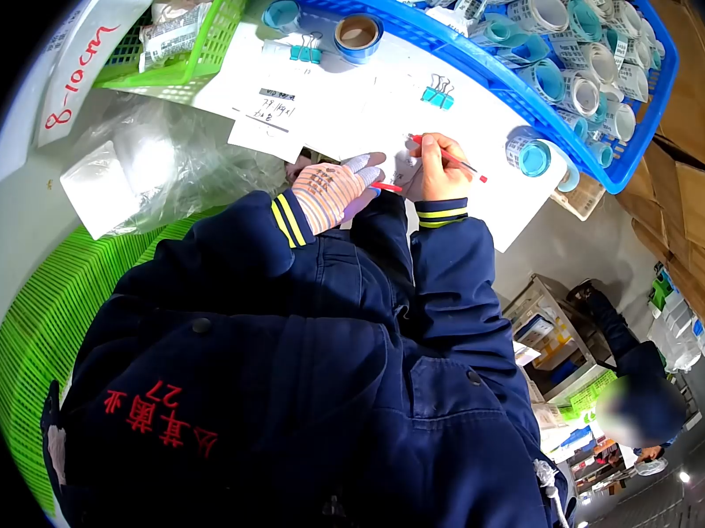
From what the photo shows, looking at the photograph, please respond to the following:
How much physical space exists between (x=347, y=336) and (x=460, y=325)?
0.187 m

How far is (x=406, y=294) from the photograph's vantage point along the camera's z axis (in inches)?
15.25

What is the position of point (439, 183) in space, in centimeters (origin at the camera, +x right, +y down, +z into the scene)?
(10.3, -9.8, 30.5)

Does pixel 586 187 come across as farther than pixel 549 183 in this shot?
Yes

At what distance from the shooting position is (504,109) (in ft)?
0.992

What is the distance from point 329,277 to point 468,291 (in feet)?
0.566

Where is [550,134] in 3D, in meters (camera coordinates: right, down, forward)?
(0.295, -0.212, 0.300)

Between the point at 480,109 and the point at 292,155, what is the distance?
0.274 m

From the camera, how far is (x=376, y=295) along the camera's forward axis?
14.06 inches

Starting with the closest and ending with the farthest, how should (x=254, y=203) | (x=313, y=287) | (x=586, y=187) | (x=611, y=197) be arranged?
1. (x=254, y=203)
2. (x=313, y=287)
3. (x=586, y=187)
4. (x=611, y=197)

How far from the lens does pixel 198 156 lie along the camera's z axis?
28.91 inches

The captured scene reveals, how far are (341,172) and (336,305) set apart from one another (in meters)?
0.160

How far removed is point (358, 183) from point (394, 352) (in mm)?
201

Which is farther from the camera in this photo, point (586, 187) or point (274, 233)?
point (586, 187)

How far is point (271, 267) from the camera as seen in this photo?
0.300 meters

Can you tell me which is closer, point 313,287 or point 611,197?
point 313,287

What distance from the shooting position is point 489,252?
12.18 inches

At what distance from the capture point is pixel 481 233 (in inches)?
11.84

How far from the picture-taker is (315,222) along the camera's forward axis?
312 millimetres

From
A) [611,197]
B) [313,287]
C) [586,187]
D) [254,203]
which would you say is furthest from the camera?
[611,197]

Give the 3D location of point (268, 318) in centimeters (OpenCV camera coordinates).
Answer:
(-6.3, 3.9, 18.9)

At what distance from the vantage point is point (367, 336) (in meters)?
0.188

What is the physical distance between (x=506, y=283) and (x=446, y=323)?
1414 millimetres
